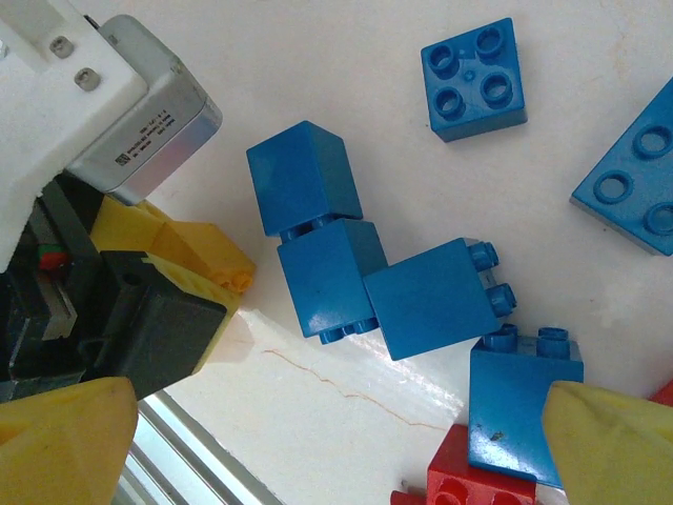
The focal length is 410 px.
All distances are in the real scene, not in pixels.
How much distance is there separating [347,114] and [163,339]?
12.2 centimetres

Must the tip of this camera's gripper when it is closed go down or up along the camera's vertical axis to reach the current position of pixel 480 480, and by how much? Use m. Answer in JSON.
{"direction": "down", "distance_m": 0.037}

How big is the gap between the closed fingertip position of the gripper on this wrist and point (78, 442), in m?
0.052

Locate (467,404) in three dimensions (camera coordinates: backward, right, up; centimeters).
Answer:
(-16.4, 5.3, -6.0)

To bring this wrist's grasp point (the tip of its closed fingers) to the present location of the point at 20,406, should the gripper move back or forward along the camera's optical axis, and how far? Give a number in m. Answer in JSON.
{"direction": "back", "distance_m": 0.018}

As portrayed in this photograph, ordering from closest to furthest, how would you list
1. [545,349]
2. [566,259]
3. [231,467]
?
[545,349], [566,259], [231,467]

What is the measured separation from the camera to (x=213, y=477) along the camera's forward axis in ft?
0.748

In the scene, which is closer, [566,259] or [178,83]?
[178,83]

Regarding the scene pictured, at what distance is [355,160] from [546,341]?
106 mm

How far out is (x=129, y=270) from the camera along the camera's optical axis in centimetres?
13.6

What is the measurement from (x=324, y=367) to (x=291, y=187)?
3.40 inches

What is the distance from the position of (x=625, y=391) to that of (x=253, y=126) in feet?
0.637

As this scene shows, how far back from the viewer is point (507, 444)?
12.7 cm

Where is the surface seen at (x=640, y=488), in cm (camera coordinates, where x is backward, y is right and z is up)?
(-6.6, 4.9, -3.8)

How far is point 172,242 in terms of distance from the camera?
19.3 cm

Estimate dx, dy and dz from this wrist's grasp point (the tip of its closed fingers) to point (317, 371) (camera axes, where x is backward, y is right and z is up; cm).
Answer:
(-10.2, -1.0, -2.3)

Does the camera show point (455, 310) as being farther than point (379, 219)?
No

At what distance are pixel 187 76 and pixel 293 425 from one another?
16.3cm

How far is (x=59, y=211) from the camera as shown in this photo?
0.134 metres

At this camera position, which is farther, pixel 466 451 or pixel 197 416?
pixel 197 416

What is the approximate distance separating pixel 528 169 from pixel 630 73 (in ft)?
0.141

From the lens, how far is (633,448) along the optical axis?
6.8 centimetres

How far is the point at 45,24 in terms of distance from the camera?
0.104 m

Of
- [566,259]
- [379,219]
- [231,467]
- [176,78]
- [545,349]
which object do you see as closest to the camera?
[176,78]

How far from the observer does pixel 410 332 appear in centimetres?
14.2

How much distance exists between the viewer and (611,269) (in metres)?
0.140

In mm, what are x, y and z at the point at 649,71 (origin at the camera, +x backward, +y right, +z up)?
(-135, 104, 60)
